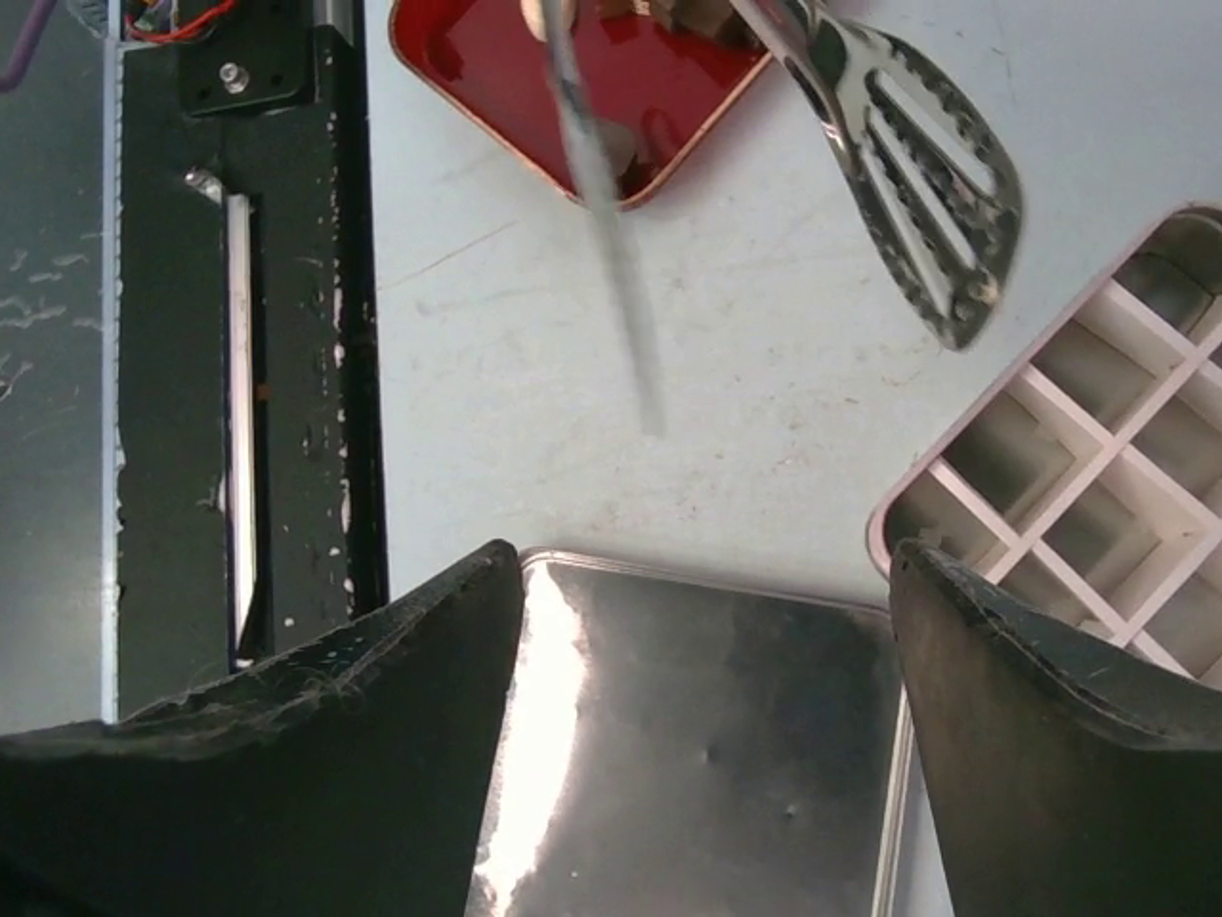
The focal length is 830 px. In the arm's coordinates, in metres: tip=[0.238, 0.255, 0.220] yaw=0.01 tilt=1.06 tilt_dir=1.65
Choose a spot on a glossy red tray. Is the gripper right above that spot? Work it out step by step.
Glossy red tray: at (661, 77)
Where the gripper would land: (770, 583)
Offset right in the picture: about -0.047 m
Offset up in the picture: about 0.239 m
Picture right, in the arm's axes = (cos(yaw), sin(yaw)) = (cos(0.01), sin(0.01)) = (1.000, 0.010)
Picture up, in the arm's axes = (-sin(yaw), cos(yaw)) = (-0.010, 1.000)
Move = offset right * picture right + offset up * picture up = -0.047 * (1.000, 0.010) + 0.239 * (-0.010, 1.000) = (-0.049, 0.239) m
Target = tip + move = (0.238, 0.255) + (-0.049, 0.239) = (0.189, 0.494) m
Length of the move = sqrt((-0.049)^2 + 0.239^2) = 0.244 m
Lined up (within 0.02 m)? 0.244 >= 0.02, so no
